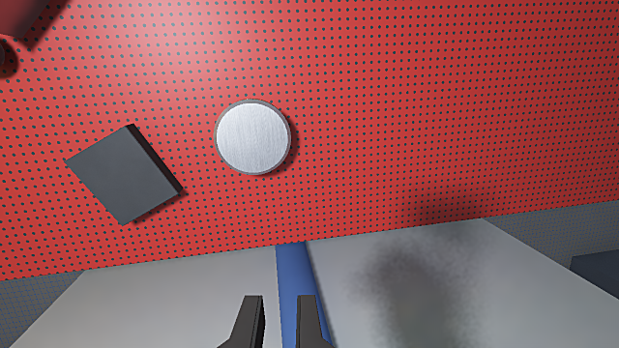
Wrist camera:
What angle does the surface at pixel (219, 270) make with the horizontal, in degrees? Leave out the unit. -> 90
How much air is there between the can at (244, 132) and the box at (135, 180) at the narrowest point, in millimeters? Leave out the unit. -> 66
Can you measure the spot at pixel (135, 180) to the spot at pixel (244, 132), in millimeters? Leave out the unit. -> 134
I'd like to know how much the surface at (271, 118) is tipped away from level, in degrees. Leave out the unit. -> 0
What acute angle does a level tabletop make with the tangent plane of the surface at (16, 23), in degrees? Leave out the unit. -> 90
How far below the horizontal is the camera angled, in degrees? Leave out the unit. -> 71
